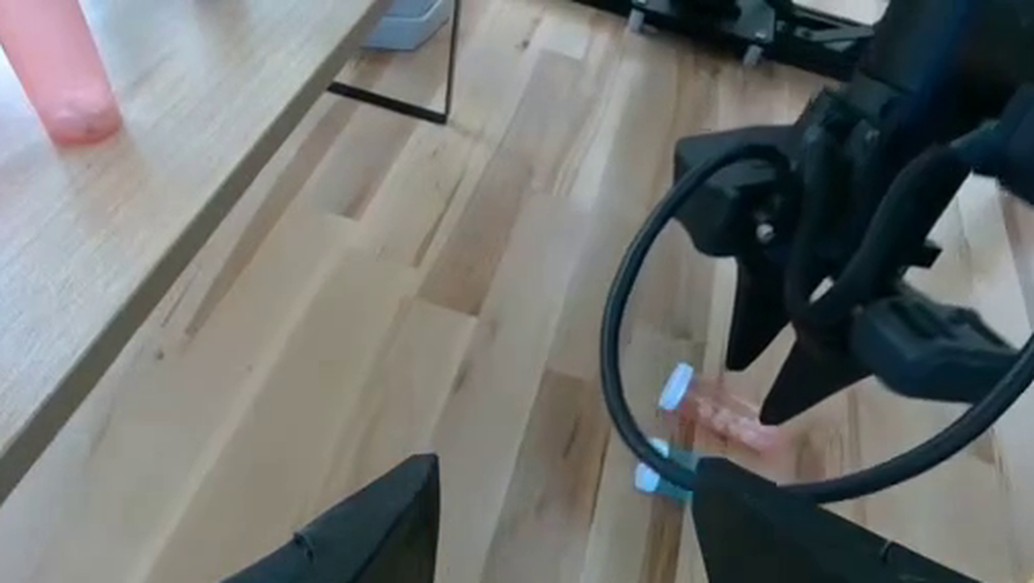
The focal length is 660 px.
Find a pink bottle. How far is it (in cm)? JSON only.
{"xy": [45, 37], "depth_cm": 18.0}
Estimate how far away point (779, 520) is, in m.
0.081
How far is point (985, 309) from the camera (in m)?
0.446
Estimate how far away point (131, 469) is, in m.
0.298
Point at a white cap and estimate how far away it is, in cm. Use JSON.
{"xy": [681, 379], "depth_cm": 35.9}
